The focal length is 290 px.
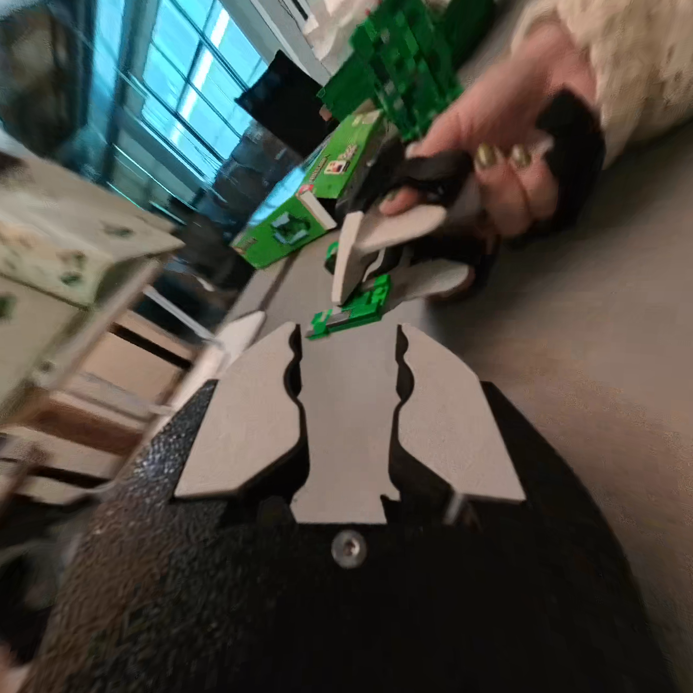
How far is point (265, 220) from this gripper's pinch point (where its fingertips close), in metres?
0.448

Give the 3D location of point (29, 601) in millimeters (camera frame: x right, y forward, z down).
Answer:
(-321, 294, 257)

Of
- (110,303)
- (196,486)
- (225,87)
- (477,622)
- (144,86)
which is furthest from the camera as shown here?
(144,86)

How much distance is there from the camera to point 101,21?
317.0 centimetres

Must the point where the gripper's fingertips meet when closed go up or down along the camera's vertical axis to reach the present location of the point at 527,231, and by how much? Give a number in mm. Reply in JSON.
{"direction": "up", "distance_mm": 65}

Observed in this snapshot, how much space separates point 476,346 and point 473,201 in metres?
0.082

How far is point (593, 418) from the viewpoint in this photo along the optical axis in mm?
118

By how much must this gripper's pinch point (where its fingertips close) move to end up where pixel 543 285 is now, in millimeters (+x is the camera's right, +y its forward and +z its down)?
(112, 22, -26)

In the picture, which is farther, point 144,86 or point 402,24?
point 144,86

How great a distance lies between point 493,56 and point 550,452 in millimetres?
579

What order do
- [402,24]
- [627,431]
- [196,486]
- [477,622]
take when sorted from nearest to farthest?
[477,622] < [196,486] < [627,431] < [402,24]

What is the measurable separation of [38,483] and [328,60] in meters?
3.761

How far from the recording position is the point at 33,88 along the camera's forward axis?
136.63 inches

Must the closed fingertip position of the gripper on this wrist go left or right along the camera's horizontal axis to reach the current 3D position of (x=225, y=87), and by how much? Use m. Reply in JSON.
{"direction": "left", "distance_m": 1.778}

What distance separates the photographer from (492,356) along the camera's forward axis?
0.162 meters

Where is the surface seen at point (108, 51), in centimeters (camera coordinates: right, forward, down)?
(-292.2, 356.3, -361.6)

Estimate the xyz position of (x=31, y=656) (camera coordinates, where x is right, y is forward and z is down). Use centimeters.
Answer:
(-29.9, 27.6, 29.4)

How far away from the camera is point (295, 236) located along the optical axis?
517 mm

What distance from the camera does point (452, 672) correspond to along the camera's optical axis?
3.8 centimetres

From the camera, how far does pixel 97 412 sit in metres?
2.929

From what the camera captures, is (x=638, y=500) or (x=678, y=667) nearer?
(x=678, y=667)

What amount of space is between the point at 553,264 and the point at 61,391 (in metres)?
3.897

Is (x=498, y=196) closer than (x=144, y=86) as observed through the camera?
Yes

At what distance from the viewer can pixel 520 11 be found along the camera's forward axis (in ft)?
1.434

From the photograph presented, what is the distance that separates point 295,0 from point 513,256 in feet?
15.336

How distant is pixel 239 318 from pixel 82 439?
2.119 meters

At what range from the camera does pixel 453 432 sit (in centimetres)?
7.6
